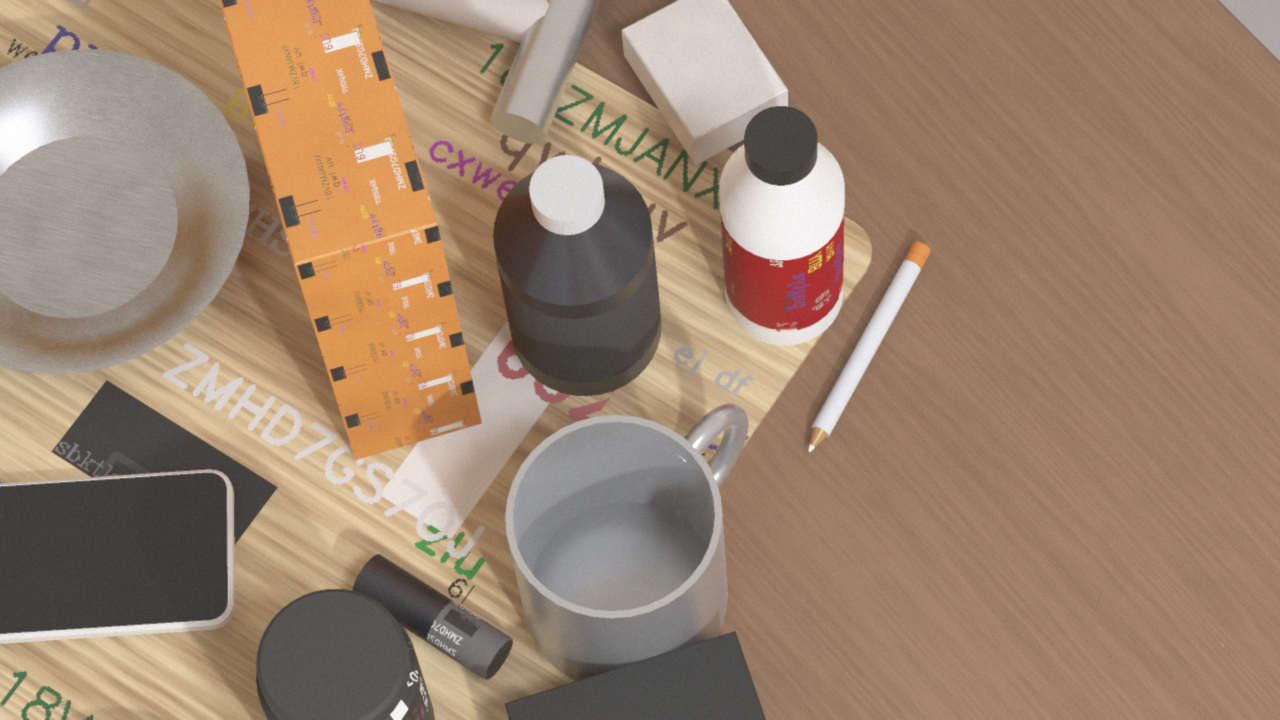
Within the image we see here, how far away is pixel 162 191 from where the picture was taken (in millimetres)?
1649

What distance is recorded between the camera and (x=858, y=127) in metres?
1.65

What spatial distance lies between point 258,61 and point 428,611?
253 mm

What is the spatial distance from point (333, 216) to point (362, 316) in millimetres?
64

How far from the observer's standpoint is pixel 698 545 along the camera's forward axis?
1569 millimetres

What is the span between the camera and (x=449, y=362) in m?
1.53

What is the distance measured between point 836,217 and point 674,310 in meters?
0.12

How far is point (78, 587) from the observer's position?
157.0 centimetres

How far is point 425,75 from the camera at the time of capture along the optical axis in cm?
167.1

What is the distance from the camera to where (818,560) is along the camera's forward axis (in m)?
1.57

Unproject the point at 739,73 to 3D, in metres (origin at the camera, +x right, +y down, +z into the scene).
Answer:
(0.045, -0.128, 1.634)

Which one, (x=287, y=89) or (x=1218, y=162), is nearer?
(x=287, y=89)

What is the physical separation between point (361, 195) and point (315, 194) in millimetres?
18

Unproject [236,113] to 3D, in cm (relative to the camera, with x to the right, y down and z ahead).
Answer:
(-18.4, -11.3, 166.7)

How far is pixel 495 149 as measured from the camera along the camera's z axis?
1654 mm

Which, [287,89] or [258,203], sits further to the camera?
[258,203]
